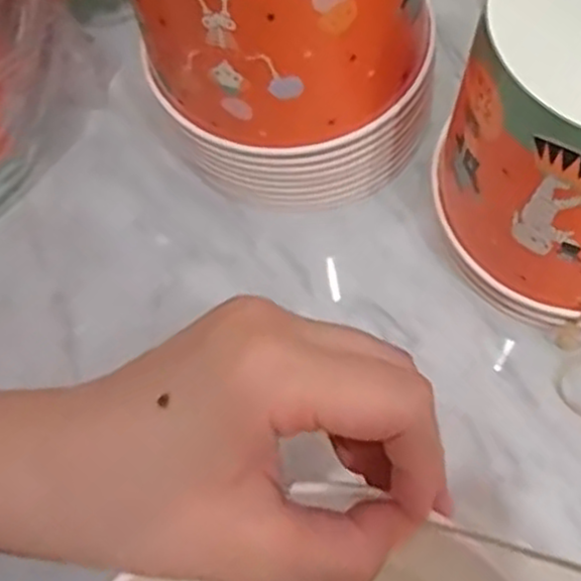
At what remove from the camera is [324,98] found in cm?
35.6

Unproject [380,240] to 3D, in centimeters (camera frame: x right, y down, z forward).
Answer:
(5.3, -2.9, 42.9)

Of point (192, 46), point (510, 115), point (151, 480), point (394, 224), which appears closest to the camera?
point (151, 480)

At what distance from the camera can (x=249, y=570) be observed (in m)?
0.229

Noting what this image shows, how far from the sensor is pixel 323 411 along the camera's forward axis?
0.215 metres

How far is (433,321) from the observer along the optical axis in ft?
1.340

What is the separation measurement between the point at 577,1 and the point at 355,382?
0.648 feet

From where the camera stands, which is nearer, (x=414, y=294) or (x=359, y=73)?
(x=359, y=73)

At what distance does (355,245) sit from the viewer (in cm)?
43.4

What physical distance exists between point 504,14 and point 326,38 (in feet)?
0.264

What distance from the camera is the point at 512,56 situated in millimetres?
279

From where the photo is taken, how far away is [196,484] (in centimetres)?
22.0

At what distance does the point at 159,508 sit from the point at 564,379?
24.5cm

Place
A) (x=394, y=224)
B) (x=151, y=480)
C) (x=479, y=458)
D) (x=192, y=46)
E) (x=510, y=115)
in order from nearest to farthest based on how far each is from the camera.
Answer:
(x=151, y=480) < (x=510, y=115) < (x=192, y=46) < (x=479, y=458) < (x=394, y=224)

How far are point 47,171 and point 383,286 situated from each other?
0.221 metres

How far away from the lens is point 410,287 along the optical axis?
41.6cm

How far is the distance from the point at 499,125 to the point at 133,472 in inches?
7.56

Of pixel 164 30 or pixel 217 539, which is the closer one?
pixel 217 539

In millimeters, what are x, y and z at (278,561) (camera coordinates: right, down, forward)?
(-2, 76, 228)

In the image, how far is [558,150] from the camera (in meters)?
0.280

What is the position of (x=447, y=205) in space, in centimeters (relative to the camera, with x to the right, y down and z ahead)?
(8.5, -4.6, 39.1)

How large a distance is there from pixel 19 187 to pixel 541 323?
0.317 metres
